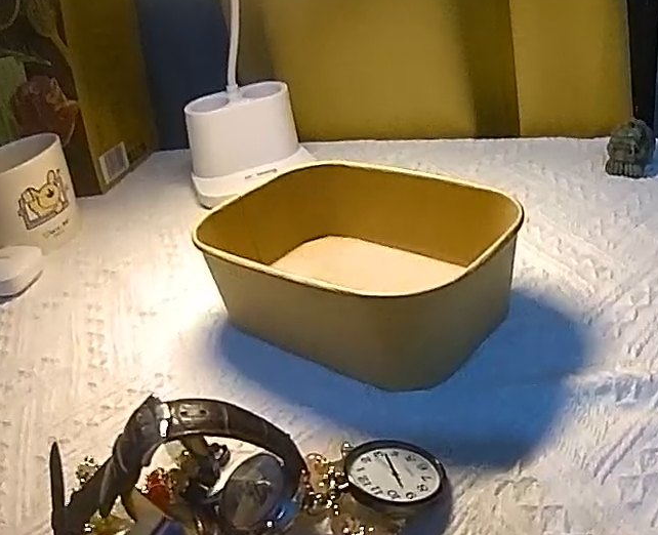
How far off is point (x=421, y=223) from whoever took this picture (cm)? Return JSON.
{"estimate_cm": 36.4}
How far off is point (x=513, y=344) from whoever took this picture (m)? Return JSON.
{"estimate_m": 0.296}
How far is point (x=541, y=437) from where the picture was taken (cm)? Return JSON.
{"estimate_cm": 24.1}
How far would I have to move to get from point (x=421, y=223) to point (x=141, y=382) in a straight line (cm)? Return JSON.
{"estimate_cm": 18.1}
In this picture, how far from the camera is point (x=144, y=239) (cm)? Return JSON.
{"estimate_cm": 47.8}
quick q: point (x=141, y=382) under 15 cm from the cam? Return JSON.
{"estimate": false}
